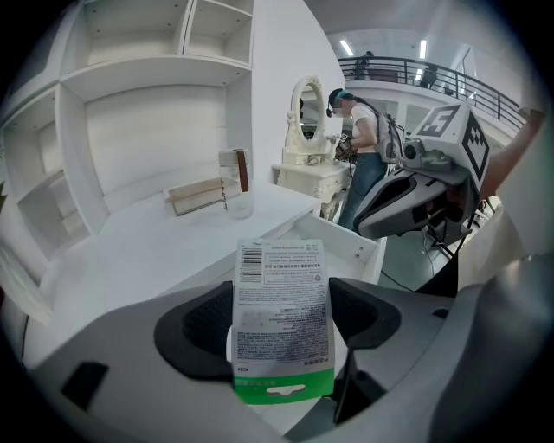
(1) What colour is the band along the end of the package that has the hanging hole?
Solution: The band is green.
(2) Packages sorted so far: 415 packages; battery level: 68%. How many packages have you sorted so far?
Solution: 415 packages.
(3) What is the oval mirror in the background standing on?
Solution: A white dressing table.
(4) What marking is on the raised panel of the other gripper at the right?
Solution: It has a bold black-and-white square marker pattern.
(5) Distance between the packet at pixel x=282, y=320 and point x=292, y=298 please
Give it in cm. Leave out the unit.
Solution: 1.6
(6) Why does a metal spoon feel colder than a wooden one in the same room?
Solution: Metal conducts heat away from your hand faster than wood does.
